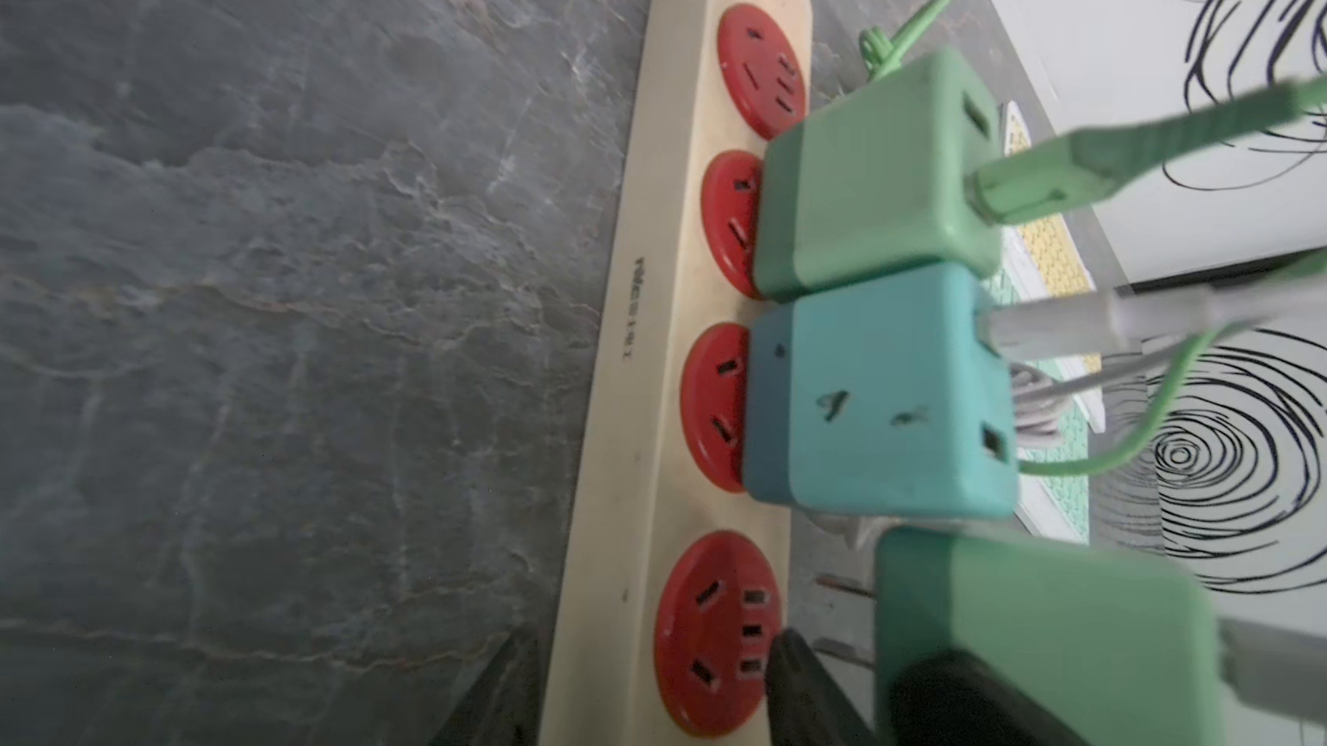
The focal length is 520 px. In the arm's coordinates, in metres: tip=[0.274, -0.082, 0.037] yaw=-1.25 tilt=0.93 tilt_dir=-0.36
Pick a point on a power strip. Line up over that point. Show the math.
Power strip: at (634, 380)
Going straight down, the gripper lands at: (646, 642)
Offset right in the picture ~ 0.004 m
Offset up in the picture ~ 0.048 m
Picture right, in the arm's axes = (cos(yaw), sin(yaw)) = (cos(-1.25), sin(-1.25)) = (0.315, -0.949)
Picture up, in the arm's axes = (-sin(yaw), cos(yaw)) = (0.949, 0.315)
Move = offset right * picture right + offset up * picture up = 0.004 * (0.315, -0.949) + 0.048 * (0.949, 0.315) = (0.047, 0.011) m
Target = tip + move = (0.274, -0.082) + (0.047, 0.011) = (0.321, -0.071) m
Distance to move = sqrt(0.047**2 + 0.011**2) = 0.048 m
Lined up already (within 0.02 m)? 0.048 >= 0.02, so no
